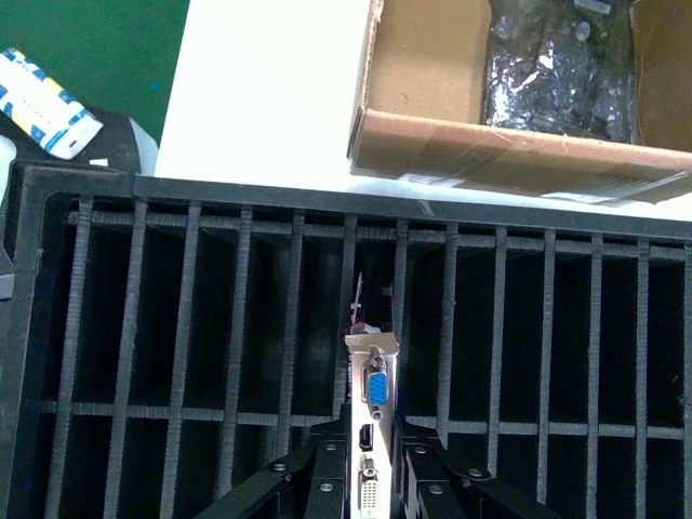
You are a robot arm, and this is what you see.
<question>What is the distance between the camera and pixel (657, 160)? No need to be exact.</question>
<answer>31 cm.</answer>
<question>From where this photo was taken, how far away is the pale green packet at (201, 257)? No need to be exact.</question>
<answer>This photo doesn't show any pale green packet.</answer>
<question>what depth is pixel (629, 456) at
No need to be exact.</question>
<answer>32 cm.</answer>
